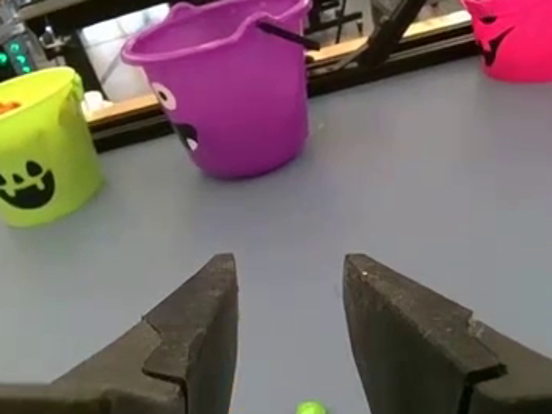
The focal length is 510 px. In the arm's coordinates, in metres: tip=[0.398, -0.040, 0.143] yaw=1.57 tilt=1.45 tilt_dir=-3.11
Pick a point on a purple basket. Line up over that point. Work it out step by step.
Purple basket: at (225, 71)
Spot straight below the gripper: below the image
Offset right in the image ≈ -0.033 m
Offset up in the image ≈ 0.292 m
Image right, in the arm's axes = (cos(yaw), sin(yaw)) = (cos(1.57), sin(1.57)) = (0.001, 1.000)
Image up, in the arm's axes = (-sin(yaw), cos(yaw)) = (-1.000, 0.001)
Move = offset right · image right + offset up · image up = -0.033 · (0.001, 1.000) + 0.292 · (-1.000, 0.001) = (-0.292, -0.033) m
Goal = tip + move = (0.398, -0.040) + (-0.292, -0.033) = (0.106, -0.073) m
Distance to move = √((-0.292)² + (-0.033)²) = 0.294 m
Already lined up (within 0.02 m)? 0.294 ≥ 0.02, so no
